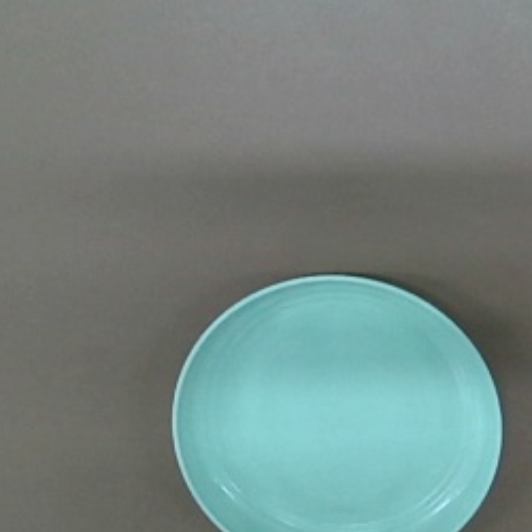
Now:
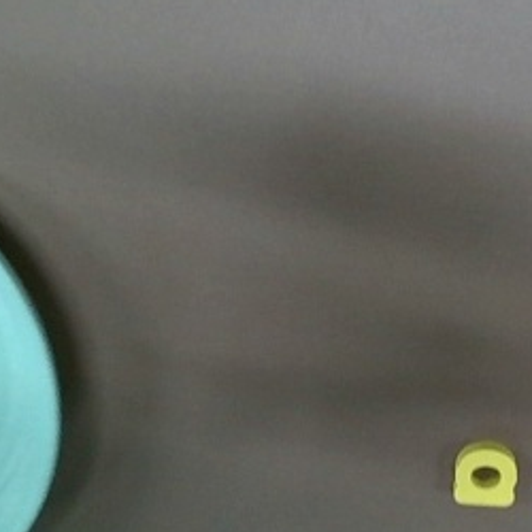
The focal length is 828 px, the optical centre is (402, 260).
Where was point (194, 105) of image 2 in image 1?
out of view
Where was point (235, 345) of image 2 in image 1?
out of view
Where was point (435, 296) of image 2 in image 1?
out of view
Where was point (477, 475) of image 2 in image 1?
out of view
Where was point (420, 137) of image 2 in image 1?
out of view
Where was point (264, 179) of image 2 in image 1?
out of view
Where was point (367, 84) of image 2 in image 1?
out of view
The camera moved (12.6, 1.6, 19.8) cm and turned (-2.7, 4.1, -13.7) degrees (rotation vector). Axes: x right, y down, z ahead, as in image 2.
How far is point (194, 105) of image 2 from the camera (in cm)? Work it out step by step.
Match in image 1: out of view, so can't triangulate
Estimated depth ≈ 28.9 cm
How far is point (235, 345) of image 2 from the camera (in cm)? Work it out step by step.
Match in image 1: out of view, so can't triangulate
Estimated depth ≈ 31.5 cm
